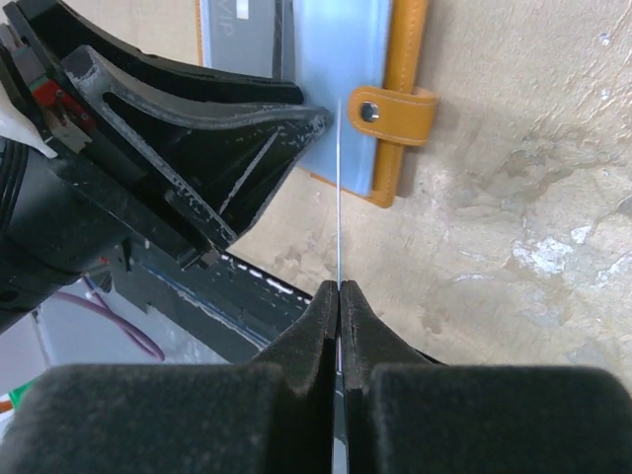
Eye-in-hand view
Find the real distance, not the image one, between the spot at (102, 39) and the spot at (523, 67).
around 0.166 metres
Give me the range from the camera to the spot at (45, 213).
around 0.159 metres
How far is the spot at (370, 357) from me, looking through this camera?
around 0.080 metres
